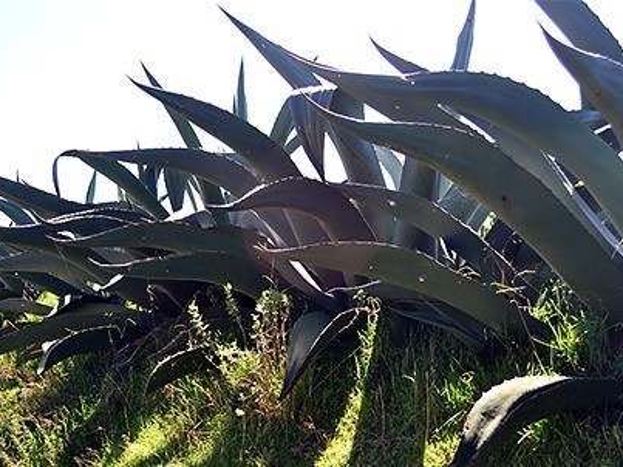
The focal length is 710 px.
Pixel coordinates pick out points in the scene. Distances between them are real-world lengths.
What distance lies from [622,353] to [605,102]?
23.1 inches

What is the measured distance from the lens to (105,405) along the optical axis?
2623 millimetres

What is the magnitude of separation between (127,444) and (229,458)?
0.54 metres

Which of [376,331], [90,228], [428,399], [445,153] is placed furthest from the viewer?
[90,228]

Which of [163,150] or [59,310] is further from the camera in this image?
[59,310]

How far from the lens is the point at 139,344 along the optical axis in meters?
2.80

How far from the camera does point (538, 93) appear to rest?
142 centimetres

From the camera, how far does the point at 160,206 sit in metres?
3.15

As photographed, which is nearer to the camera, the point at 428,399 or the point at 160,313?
the point at 428,399

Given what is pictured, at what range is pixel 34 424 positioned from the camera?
2714 mm

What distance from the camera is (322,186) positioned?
77.3 inches

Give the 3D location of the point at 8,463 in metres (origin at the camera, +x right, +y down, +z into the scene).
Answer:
(-1.05, 0.80, 2.43)

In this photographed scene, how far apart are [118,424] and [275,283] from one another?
0.84m

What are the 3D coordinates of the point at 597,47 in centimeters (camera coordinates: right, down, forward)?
(71, -46, 181)

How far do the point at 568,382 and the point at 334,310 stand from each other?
1.10m

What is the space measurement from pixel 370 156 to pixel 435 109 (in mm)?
524

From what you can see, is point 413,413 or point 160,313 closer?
point 413,413

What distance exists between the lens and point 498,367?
1.74 meters

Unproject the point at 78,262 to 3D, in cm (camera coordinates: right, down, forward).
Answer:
(-94, 12, 283)

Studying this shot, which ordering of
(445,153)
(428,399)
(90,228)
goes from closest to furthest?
(445,153), (428,399), (90,228)

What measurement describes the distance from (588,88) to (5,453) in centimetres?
230

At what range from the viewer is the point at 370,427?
1.81 metres

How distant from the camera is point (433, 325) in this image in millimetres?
1932
